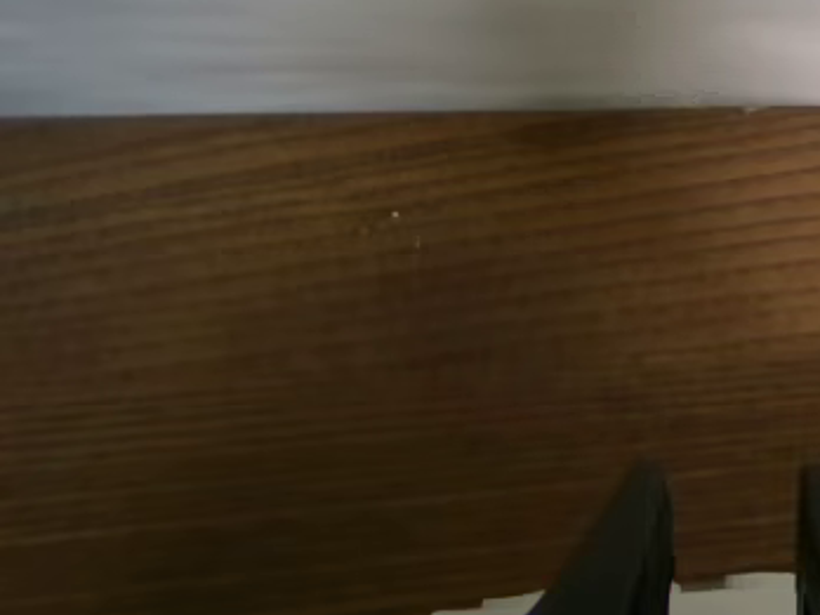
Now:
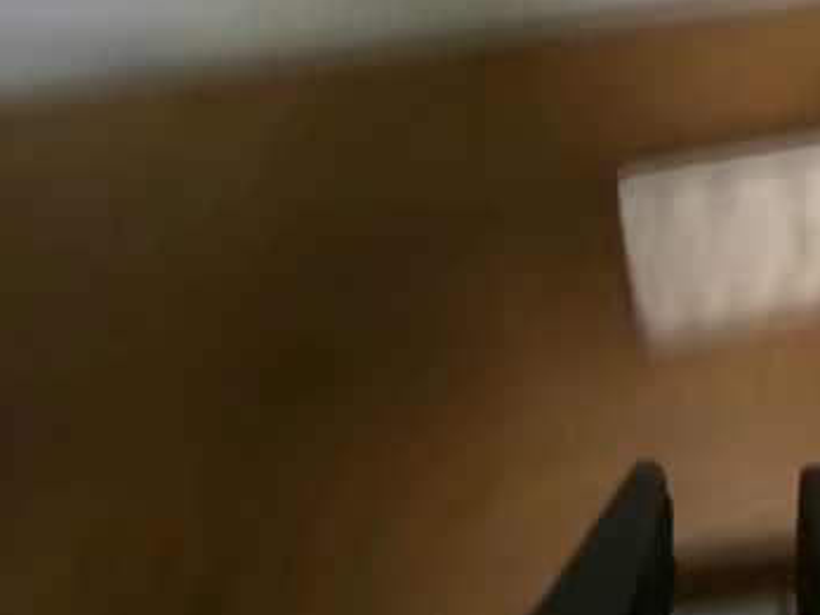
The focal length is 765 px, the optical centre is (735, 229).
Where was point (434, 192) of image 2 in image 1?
[145, 443]
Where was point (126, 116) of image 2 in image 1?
out of view
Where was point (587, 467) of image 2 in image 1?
out of view
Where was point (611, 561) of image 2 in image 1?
on the gripper
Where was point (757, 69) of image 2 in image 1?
[810, 255]
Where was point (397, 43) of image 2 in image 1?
[161, 137]
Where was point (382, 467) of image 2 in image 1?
out of view
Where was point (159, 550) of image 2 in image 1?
out of view
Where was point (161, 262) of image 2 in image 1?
out of view
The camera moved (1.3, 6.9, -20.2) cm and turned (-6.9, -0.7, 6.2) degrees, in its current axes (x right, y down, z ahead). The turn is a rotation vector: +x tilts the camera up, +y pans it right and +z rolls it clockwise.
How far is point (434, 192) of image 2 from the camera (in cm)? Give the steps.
Match in image 1: (145, 443)
Lens distortion: small
Without the rotation = (145, 443) rotated by (6.9, 0.7, -6.2) degrees = (198, 404)
Parallax in x = 198 − 434 = -236 px
Pixels from centre = 198 − 735 = -537 px
Depth = (focal length × move right − pixels from centre × move ahead) ÷ parallax = (765 × 1.3 − (-537) × (-20.2)) ÷ (-236) = (994.5 − 10847.4) ÷ (-236) = -9852.9 ÷ (-236) = 41.7 cm
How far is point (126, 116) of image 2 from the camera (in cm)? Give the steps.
Match in image 1: out of view, so can't triangulate
Depth by eye ≈ 41.9 cm
